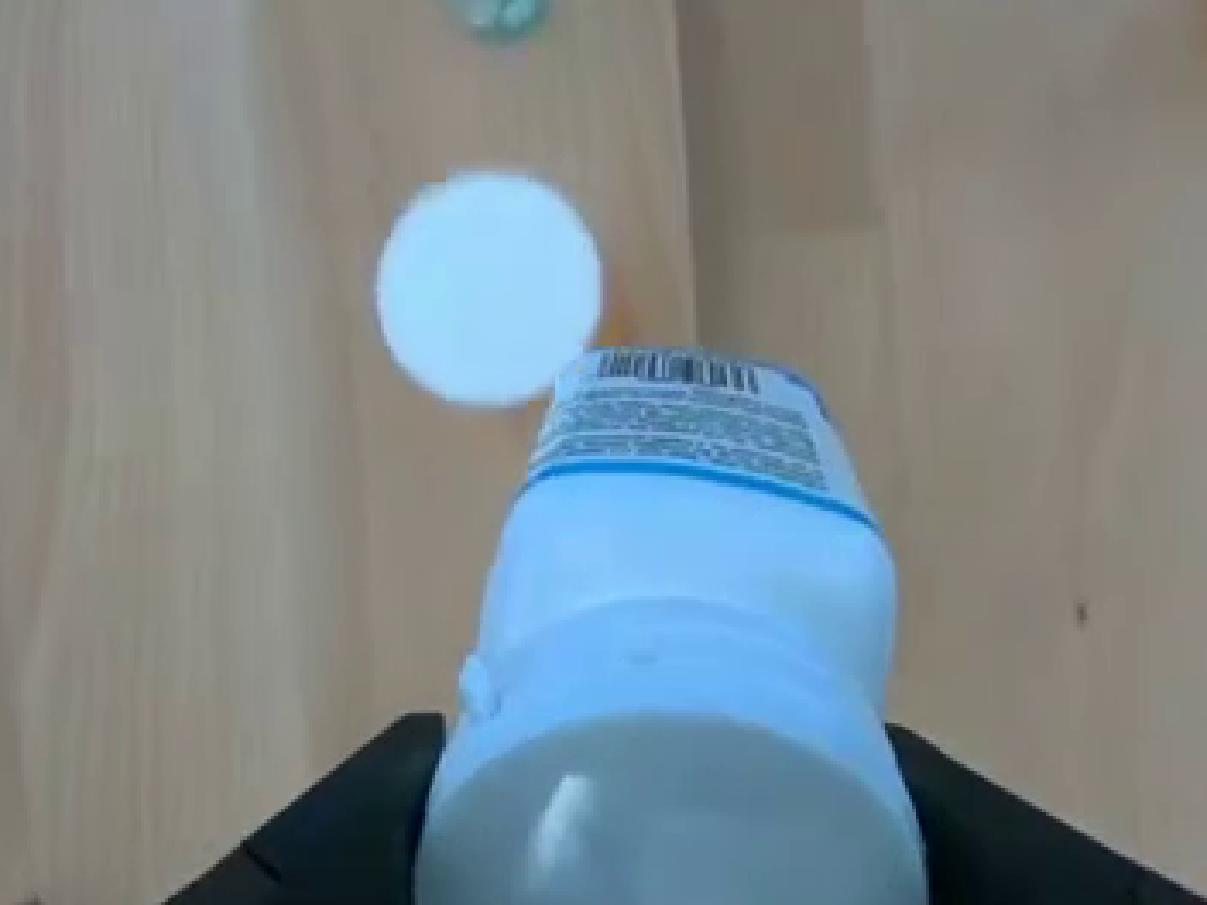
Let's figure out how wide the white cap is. Approximately 1.8 in
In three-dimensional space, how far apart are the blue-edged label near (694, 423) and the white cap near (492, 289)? Approximately 4.4 in
